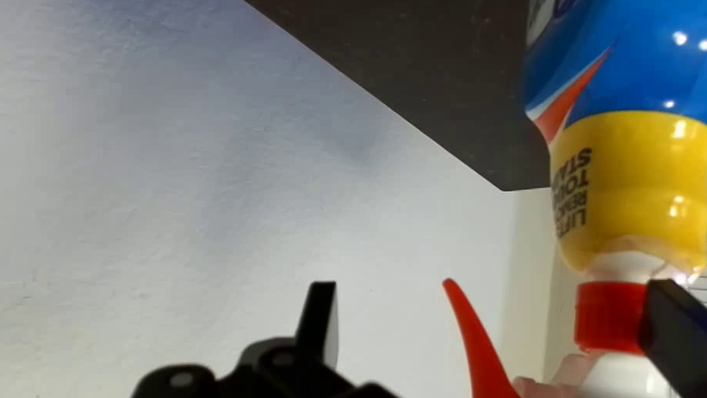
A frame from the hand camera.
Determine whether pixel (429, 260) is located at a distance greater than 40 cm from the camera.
yep
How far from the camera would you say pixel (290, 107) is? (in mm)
about 768 mm
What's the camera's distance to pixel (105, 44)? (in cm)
about 60.0 cm
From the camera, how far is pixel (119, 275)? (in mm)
about 590 mm
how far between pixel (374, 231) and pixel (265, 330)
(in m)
about 0.243 m
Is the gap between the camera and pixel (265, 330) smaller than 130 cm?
yep
